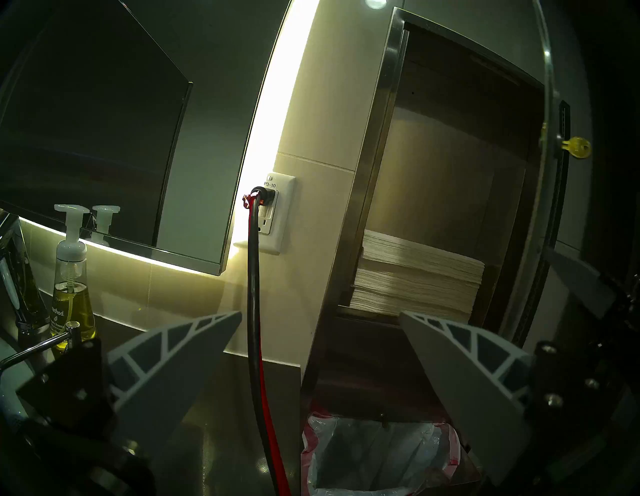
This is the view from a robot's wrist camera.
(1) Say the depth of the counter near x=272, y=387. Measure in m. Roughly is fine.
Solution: 0.35 metres
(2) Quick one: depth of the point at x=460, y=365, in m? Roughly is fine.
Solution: 0.07 metres
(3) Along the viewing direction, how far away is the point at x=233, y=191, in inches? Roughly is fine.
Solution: 12 inches
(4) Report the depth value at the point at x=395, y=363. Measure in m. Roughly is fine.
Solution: 0.43 metres
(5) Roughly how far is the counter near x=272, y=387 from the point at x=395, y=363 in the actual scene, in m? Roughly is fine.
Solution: 0.23 metres
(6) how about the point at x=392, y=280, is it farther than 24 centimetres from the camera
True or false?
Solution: true
